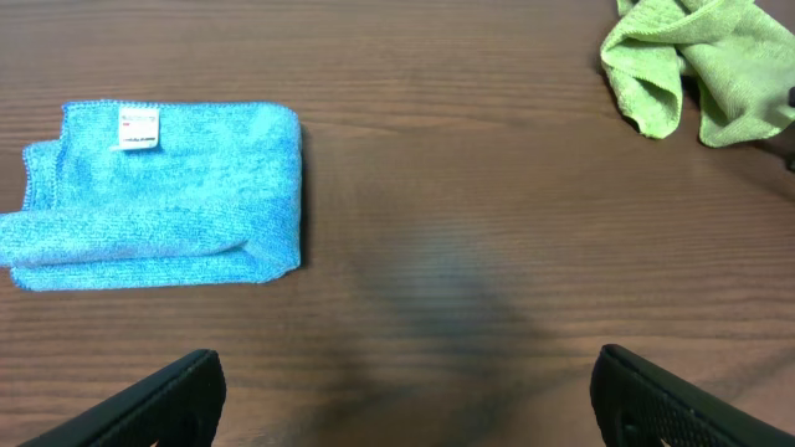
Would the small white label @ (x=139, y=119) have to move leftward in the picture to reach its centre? No
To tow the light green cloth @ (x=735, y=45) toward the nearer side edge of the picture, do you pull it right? Yes
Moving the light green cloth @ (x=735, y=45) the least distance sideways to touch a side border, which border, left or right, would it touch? Right
